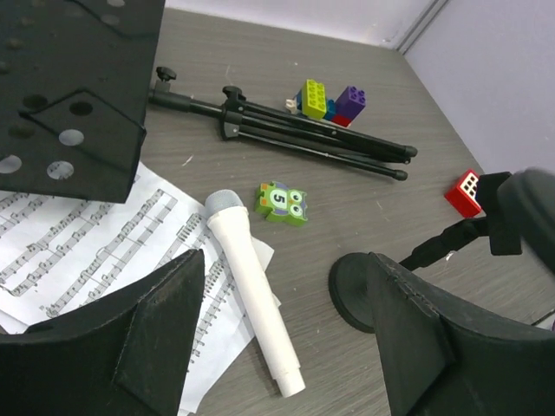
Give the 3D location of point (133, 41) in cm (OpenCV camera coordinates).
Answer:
(-17.9, -20.8, 47.1)

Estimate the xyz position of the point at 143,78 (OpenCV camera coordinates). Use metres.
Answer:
(-0.149, -0.145, 0.422)

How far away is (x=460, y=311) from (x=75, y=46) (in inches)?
19.89

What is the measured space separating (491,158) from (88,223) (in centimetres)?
82.7

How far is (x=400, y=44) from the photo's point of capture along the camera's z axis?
98.6cm

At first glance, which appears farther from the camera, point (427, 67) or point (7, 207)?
point (427, 67)

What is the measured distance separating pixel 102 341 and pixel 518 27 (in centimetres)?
97.1

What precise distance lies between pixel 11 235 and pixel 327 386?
0.351m

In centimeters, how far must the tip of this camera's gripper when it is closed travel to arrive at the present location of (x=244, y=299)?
26.7

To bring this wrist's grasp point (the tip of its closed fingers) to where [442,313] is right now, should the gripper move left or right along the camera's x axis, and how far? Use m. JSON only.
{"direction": "right", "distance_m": 0.033}

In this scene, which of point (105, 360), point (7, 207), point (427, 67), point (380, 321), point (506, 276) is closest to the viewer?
point (105, 360)

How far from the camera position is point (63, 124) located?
0.379 meters

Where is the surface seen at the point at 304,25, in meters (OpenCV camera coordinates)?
(0.061, -0.399, 0.816)

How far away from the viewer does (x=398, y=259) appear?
1.837 ft

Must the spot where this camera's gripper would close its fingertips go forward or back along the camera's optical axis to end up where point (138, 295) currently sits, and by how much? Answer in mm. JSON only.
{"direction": "back", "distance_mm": 55}

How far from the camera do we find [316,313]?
45.1cm

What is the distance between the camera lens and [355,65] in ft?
2.708

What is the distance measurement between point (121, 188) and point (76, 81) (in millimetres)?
157

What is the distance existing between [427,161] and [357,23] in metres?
0.381

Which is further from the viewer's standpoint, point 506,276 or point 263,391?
point 506,276

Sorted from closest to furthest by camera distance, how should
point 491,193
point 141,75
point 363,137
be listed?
point 491,193 < point 141,75 < point 363,137

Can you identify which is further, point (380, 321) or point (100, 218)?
point (100, 218)

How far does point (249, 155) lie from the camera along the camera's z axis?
54.2 centimetres

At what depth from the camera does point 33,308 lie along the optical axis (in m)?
0.326

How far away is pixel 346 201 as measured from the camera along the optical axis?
0.578 meters

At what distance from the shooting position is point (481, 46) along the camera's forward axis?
0.832 metres

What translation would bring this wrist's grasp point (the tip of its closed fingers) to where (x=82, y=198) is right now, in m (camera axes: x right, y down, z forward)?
(-0.177, -0.028, 0.192)
